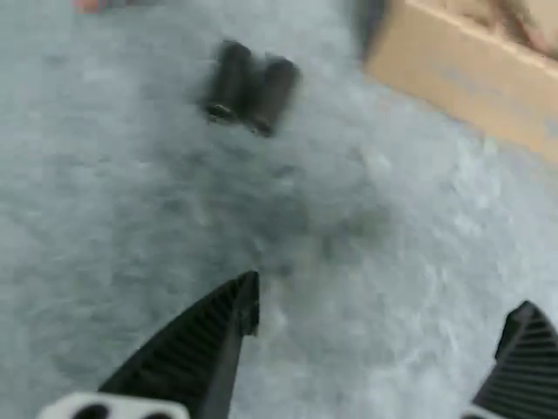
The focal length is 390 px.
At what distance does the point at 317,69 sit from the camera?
20.0 centimetres

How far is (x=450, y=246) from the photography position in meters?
0.183

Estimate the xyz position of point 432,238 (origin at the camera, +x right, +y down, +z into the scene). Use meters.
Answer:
(0.066, 0.013, 0.183)

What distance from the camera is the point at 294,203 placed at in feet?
0.586

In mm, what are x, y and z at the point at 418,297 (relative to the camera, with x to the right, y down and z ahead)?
(57, 39, 174)

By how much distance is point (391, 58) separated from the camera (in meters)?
0.185

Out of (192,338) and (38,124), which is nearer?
(192,338)

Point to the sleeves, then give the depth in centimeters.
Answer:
(274, 94), 18.2 centimeters

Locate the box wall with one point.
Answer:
[471,73]

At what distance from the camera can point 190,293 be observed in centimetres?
16.2

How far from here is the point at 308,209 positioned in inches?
7.03

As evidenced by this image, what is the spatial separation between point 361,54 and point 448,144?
0.065 metres

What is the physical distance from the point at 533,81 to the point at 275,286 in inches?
5.41

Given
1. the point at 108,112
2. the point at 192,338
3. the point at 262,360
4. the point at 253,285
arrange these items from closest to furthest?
the point at 192,338 → the point at 253,285 → the point at 262,360 → the point at 108,112

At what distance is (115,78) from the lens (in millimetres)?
184

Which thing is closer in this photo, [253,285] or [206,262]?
[253,285]

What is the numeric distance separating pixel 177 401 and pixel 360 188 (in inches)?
5.13

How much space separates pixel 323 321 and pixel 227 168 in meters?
0.079

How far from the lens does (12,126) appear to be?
0.563 feet
